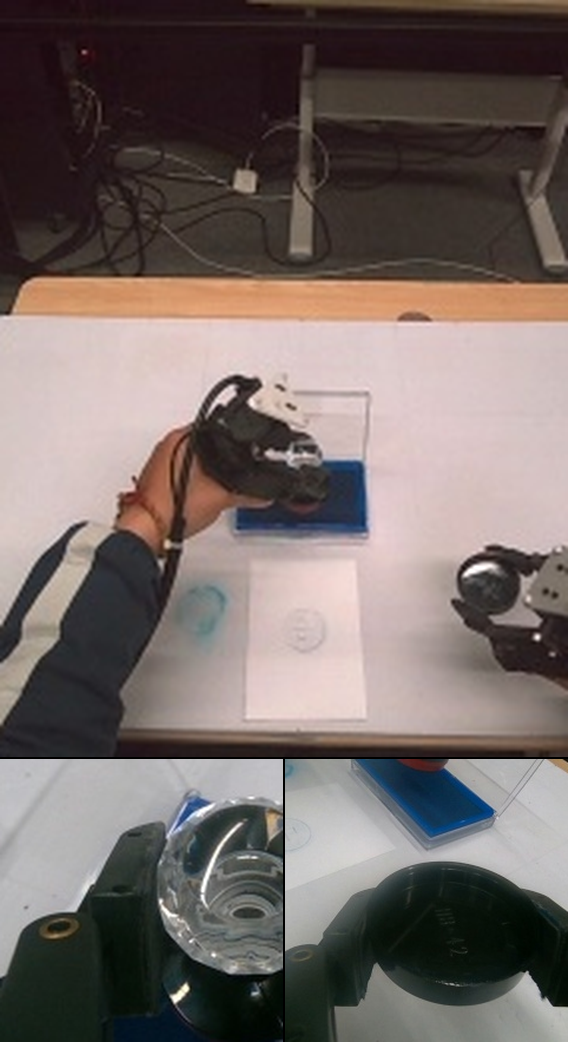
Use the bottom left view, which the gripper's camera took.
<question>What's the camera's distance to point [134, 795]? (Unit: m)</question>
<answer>Around 0.217 metres</answer>
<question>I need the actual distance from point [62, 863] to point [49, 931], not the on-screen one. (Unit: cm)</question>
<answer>Around 13.1 centimetres</answer>
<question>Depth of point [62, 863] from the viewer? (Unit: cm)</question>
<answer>Around 21.0 centimetres</answer>
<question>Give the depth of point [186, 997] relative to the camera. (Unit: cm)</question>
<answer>Around 11.4 centimetres</answer>
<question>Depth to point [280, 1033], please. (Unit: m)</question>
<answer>Around 0.106 metres</answer>
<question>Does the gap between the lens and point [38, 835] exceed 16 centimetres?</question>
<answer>Yes</answer>
